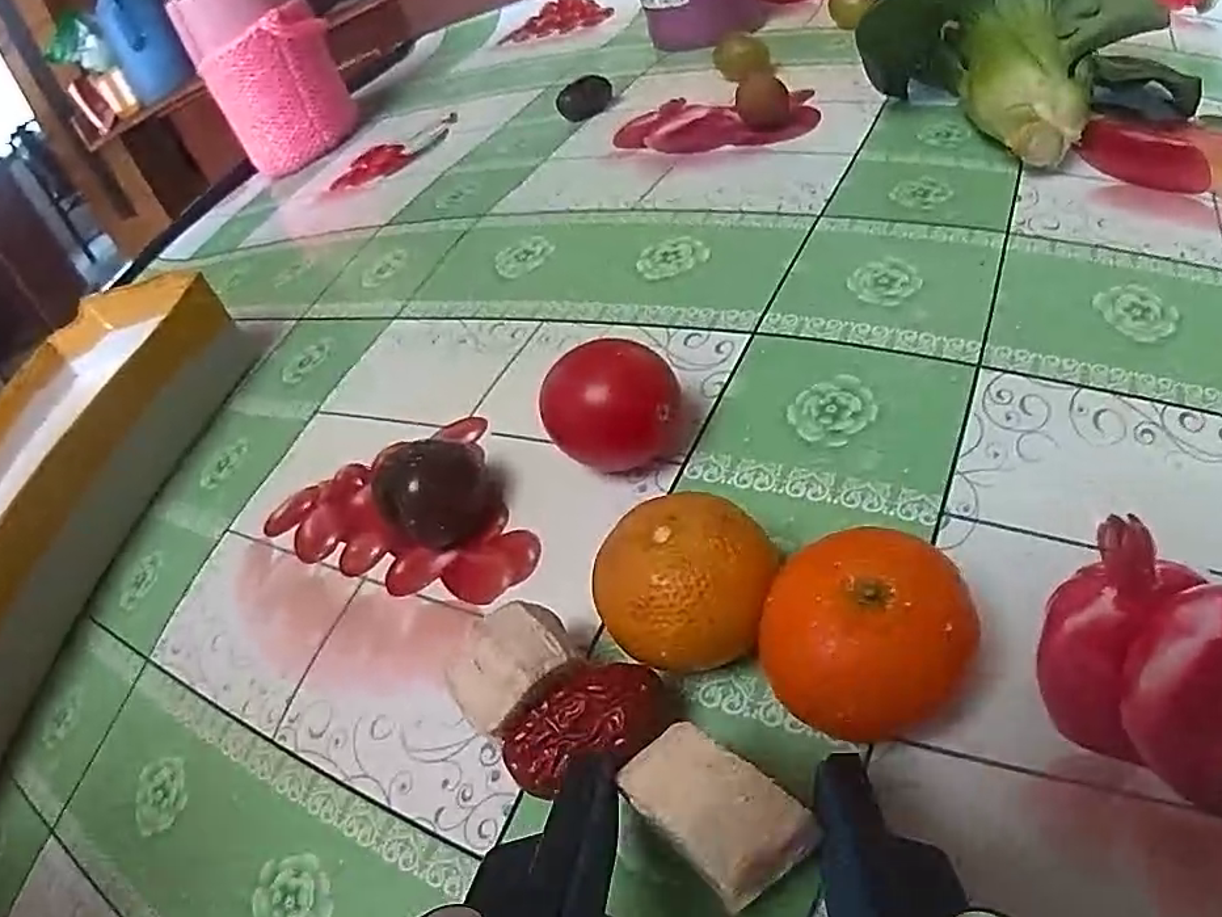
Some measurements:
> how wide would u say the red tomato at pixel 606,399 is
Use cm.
approximately 3.0 centimeters
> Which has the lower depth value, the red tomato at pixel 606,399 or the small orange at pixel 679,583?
the small orange
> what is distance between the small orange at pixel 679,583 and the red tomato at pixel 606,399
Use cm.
approximately 5.3 centimeters
